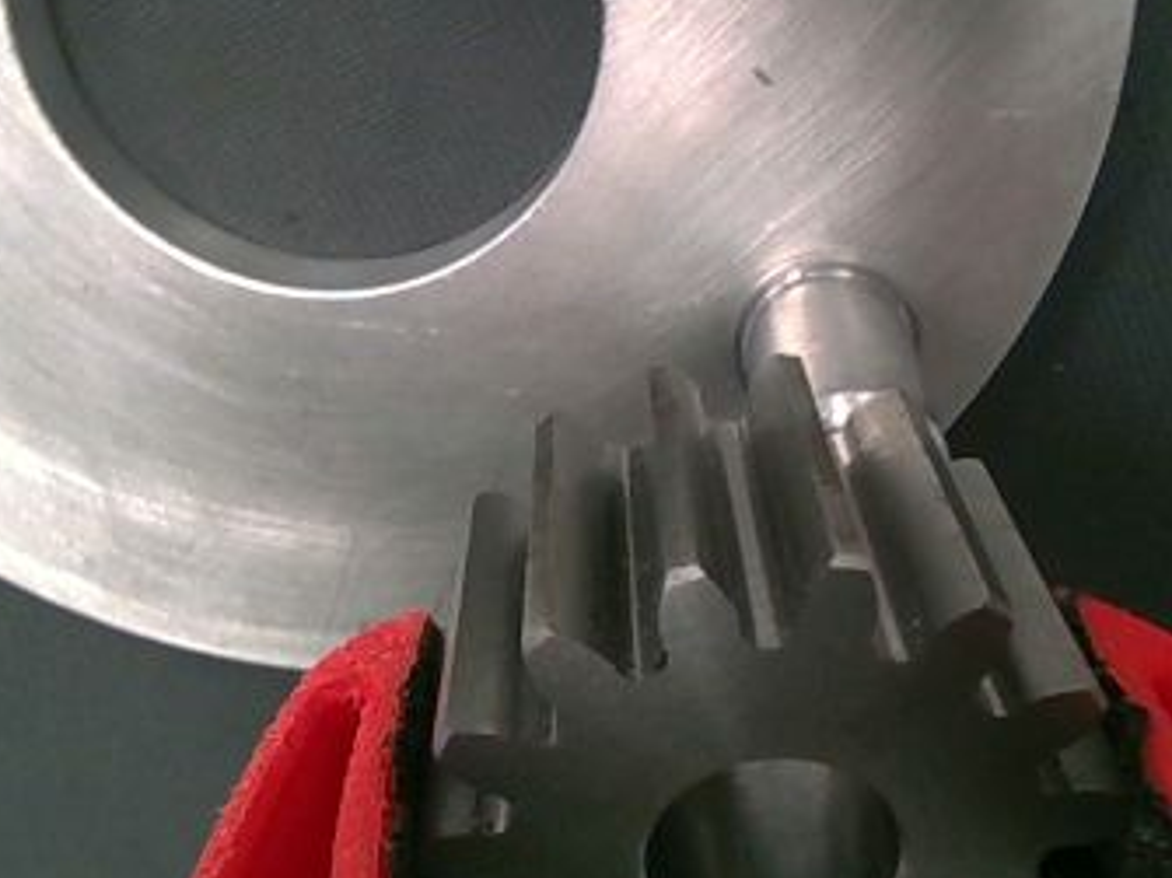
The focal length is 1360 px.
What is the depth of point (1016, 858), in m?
0.079
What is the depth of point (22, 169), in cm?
11.7
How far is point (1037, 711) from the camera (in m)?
0.075
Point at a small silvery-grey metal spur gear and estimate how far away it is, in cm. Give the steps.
Pixel: (767, 711)
Endpoints: (438, 785), (1085, 667)
Size in the image = sqrt((1085 - 438)^2 + (785 - 667)^2) = 658 px
True size ≈ 3.7 cm
Depth = focal length * true size / size in the image = 1360 * 3.7 / 658 = 7.6 cm
